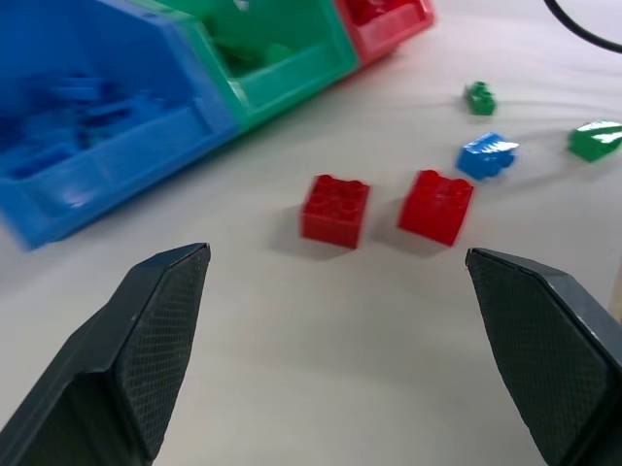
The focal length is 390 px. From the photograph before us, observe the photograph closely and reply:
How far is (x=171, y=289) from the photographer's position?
0.247 ft

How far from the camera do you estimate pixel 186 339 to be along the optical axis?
0.084 metres

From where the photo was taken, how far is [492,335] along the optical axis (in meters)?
0.090

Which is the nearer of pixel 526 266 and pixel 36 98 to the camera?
pixel 526 266

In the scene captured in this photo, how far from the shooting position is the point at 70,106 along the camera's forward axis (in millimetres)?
266

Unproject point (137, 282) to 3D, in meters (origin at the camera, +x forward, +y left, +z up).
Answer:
(0.072, 0.033, -0.009)

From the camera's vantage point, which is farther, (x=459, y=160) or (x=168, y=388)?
(x=459, y=160)

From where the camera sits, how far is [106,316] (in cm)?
6.4

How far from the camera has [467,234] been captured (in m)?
0.214

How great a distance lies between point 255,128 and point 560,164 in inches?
8.40

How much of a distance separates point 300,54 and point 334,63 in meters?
0.029

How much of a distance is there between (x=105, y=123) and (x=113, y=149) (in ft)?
0.252

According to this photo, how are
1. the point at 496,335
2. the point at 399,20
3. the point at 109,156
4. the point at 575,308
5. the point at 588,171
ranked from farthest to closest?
1. the point at 399,20
2. the point at 588,171
3. the point at 109,156
4. the point at 496,335
5. the point at 575,308

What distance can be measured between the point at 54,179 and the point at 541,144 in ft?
0.990

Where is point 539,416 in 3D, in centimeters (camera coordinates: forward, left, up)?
(7.1, -4.3, -3.4)

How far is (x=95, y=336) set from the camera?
0.201 feet

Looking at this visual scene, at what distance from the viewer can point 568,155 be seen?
261mm

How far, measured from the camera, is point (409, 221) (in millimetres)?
212

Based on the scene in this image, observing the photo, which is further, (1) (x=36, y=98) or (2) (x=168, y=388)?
(1) (x=36, y=98)

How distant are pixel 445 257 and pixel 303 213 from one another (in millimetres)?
79

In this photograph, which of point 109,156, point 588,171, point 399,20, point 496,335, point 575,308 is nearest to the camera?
point 575,308

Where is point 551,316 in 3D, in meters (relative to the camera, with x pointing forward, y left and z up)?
(0.069, -0.044, -0.015)
